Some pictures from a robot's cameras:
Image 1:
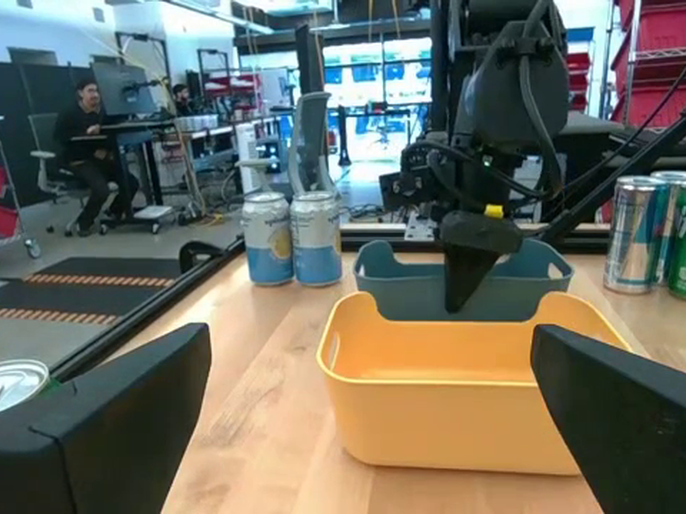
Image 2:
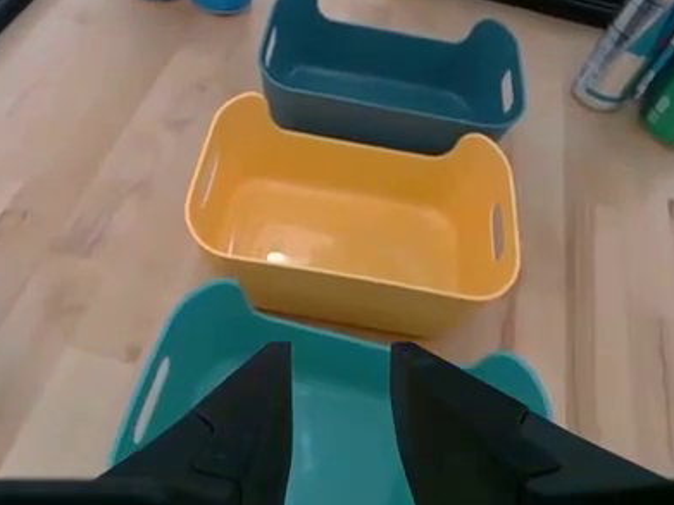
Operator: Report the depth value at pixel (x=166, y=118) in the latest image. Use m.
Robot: Roughly 0.49m from the viewpoint.
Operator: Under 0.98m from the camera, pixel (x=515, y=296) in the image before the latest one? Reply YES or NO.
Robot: YES
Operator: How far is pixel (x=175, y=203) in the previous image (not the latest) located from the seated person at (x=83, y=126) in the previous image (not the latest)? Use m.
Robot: Somewhere around 1.01m.
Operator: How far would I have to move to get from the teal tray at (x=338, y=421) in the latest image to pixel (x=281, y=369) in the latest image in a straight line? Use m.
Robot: It's about 0.28m.
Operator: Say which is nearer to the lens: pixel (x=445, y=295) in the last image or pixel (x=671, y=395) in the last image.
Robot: Pixel (x=445, y=295) in the last image is in front.
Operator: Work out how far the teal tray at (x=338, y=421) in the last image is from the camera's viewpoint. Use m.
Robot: I'd estimate 0.35m.
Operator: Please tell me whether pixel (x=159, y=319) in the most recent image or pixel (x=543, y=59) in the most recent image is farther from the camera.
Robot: Pixel (x=543, y=59) in the most recent image is the farther one.
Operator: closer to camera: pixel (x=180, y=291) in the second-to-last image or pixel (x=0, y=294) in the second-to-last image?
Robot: That's pixel (x=180, y=291) in the second-to-last image.
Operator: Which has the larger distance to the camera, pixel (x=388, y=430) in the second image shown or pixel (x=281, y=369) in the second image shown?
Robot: Looks like pixel (x=388, y=430) in the second image shown.
